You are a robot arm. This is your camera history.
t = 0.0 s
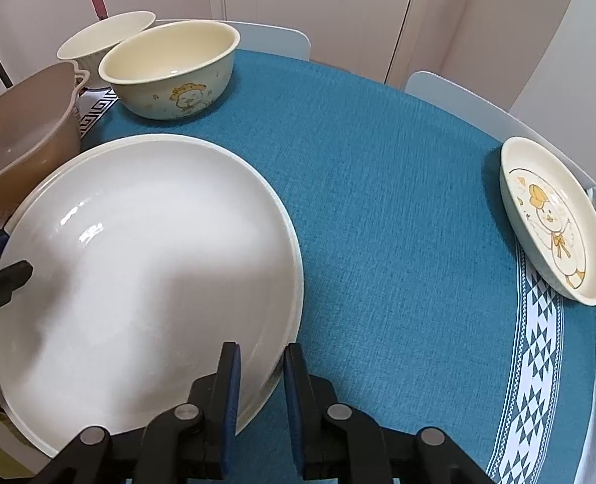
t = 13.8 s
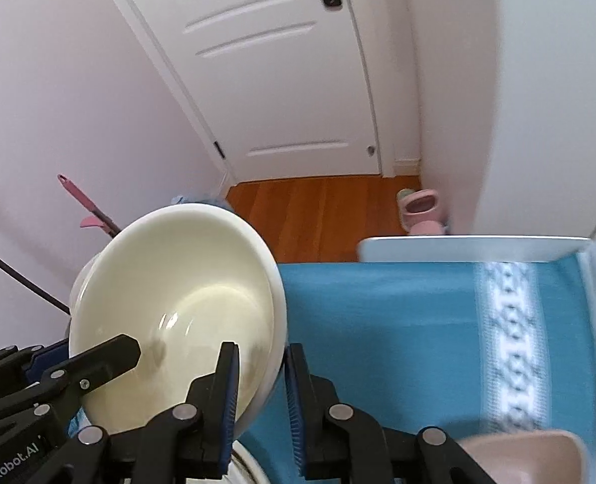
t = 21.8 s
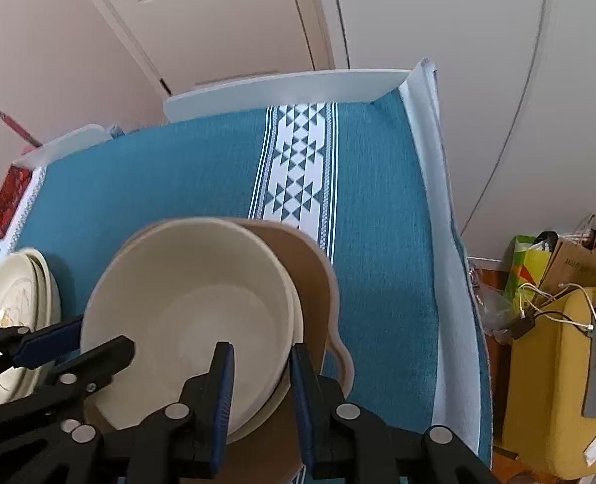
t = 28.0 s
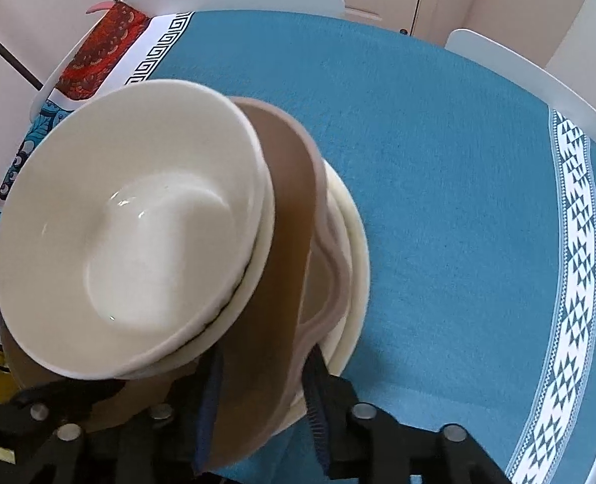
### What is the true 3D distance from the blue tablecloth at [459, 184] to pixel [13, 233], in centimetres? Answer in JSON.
{"estimate_cm": 24.7}

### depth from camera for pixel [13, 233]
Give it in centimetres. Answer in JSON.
{"estimate_cm": 8.3}

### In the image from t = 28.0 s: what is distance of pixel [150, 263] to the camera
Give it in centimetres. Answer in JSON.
{"estimate_cm": 11.3}

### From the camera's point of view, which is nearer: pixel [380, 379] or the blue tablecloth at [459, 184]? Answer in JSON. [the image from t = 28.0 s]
{"estimate": "pixel [380, 379]"}

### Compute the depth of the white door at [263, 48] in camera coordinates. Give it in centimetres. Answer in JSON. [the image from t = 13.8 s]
{"estimate_cm": 92.2}

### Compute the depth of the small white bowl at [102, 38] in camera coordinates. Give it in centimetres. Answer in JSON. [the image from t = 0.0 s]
{"estimate_cm": 21.7}

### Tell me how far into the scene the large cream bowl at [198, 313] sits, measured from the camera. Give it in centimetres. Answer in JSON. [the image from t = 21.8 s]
{"estimate_cm": 13.3}

